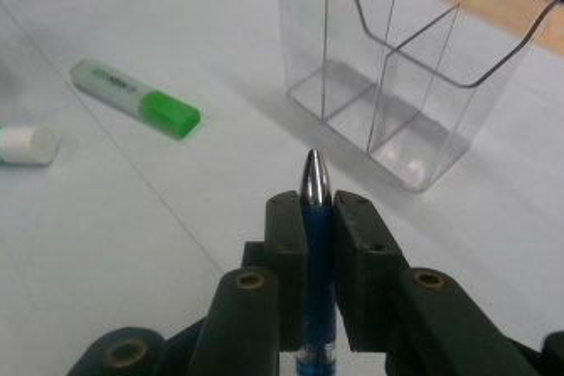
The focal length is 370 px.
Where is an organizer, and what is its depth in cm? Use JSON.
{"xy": [399, 66], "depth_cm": 17.1}
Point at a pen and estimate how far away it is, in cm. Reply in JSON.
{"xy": [317, 353], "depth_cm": 10.2}
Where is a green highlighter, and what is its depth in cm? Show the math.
Pixel: (106, 83)
Opposite edges: (127, 111), (141, 82)
Size in pixels = sqrt((141 - 127)^2 + (111 - 82)^2) = 32 px
Real size ≈ 2.5 cm
Depth = focal length * real size / size in pixels = 370 * 2.5 / 32 = 28.9 cm
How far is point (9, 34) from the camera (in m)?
0.342
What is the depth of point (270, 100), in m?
0.278
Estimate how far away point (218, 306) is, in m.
0.062
